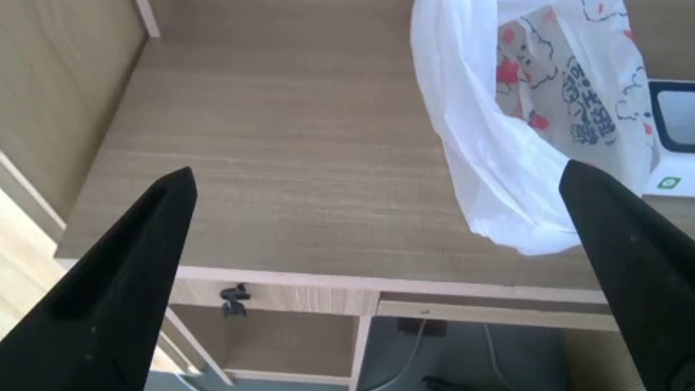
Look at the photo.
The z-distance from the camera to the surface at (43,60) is 16.6 inches.
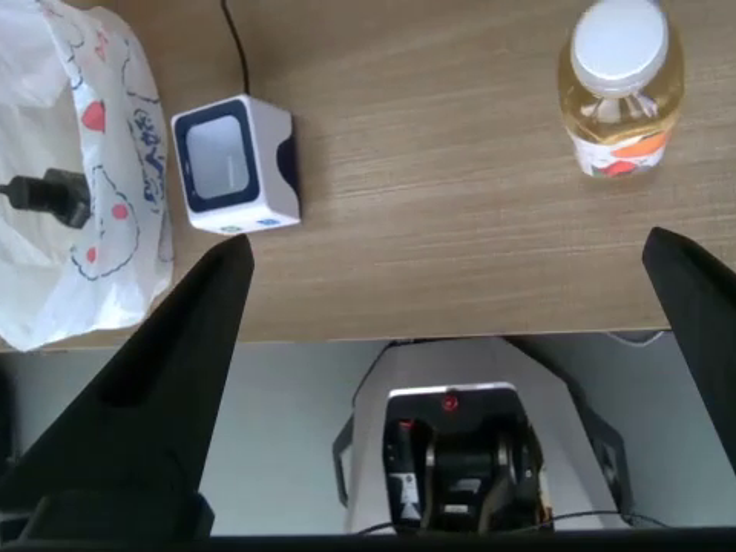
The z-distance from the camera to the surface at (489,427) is 37.3 inches.
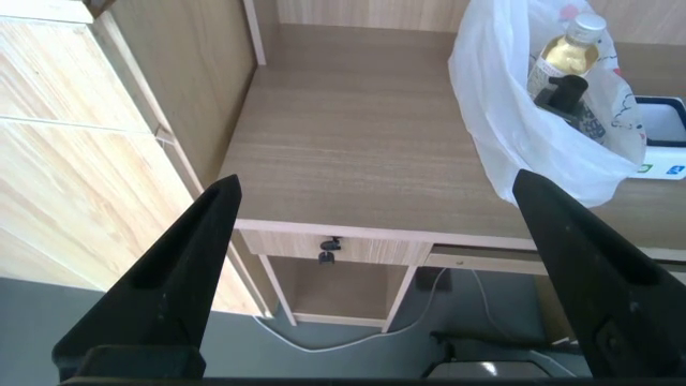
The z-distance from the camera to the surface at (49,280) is 40.2 inches.
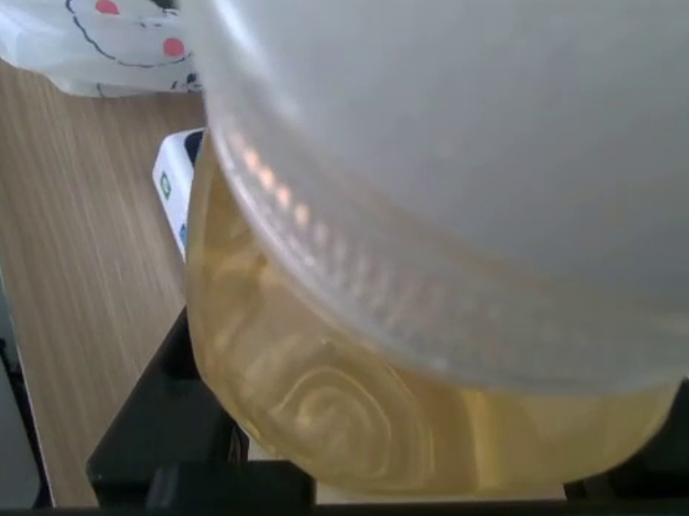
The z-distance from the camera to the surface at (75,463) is 10.4 inches.
